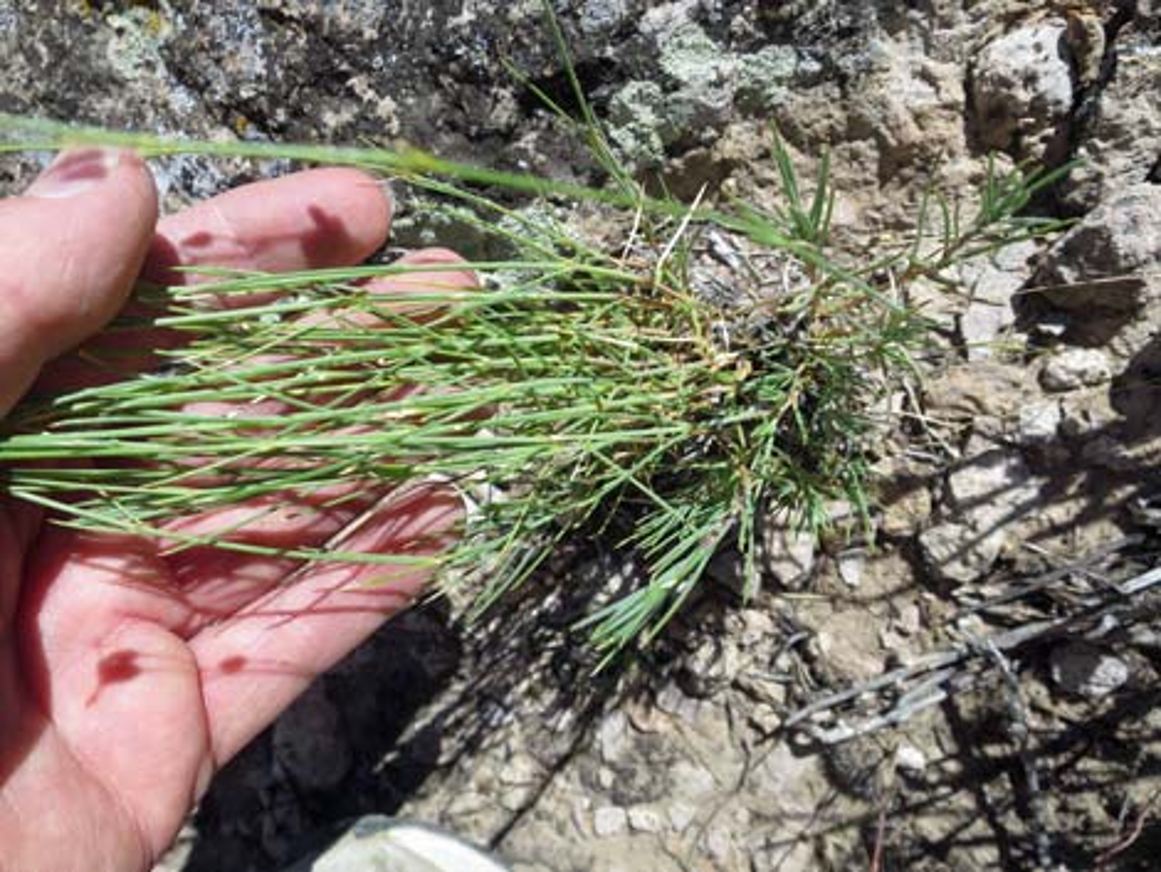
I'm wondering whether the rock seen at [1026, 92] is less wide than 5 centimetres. Yes.
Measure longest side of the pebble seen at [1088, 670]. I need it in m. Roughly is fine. 0.02 metres.
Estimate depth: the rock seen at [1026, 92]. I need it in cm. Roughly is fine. 34 centimetres.
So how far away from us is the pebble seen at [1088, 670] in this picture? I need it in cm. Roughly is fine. 35 centimetres.
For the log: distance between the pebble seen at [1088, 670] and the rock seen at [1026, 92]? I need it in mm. 150 millimetres.
